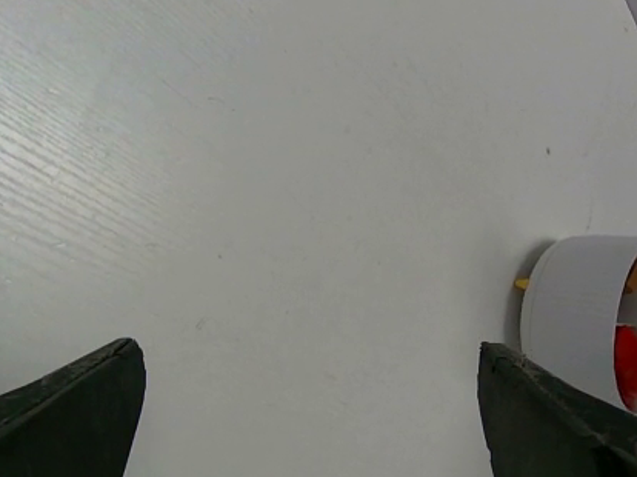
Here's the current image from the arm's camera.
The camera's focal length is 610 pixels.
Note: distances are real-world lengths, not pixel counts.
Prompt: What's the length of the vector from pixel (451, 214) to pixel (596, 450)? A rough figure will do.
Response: 0.38 m

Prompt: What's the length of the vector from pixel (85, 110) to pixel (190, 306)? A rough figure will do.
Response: 0.11 m

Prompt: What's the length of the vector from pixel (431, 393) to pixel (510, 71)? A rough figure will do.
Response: 0.27 m

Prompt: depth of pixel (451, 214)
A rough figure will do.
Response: 0.46 m

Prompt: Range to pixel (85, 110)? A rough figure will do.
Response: 0.27 m

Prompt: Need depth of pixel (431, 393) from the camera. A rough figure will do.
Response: 0.45 m

